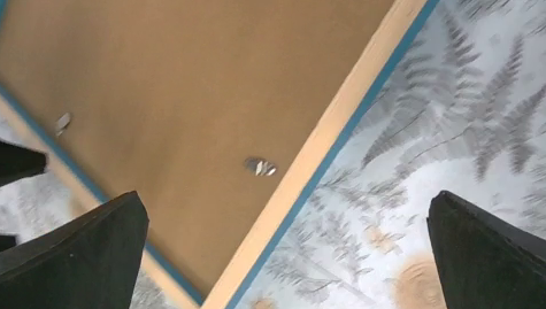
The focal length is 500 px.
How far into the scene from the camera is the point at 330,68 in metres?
0.29

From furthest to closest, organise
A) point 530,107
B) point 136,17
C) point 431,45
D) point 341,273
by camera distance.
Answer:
point 136,17 > point 341,273 > point 431,45 > point 530,107

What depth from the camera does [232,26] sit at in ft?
1.05

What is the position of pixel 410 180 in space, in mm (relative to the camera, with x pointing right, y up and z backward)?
(79, -15, -284)

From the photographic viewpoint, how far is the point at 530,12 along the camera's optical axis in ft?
0.80

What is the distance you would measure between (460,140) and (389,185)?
0.05 meters

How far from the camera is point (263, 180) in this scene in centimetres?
32.3

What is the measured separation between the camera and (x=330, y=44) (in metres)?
0.29

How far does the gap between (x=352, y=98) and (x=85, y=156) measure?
0.23m

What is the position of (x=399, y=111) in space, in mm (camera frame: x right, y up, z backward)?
(73, 24, -283)

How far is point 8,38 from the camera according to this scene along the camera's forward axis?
1.444 ft

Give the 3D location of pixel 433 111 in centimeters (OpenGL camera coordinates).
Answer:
(9.0, 2.4, -27.3)

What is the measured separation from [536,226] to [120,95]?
29.3cm

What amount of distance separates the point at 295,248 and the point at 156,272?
114 mm

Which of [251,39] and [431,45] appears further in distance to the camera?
[251,39]

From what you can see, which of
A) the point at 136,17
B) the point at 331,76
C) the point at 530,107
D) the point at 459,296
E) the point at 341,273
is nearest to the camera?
the point at 459,296

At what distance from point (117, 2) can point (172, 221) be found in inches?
6.56

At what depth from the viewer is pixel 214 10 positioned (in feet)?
1.07

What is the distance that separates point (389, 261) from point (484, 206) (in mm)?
65

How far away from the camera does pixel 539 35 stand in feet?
0.79

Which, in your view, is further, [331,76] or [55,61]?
[55,61]

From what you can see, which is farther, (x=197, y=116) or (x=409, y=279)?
(x=197, y=116)

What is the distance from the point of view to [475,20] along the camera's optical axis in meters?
0.26
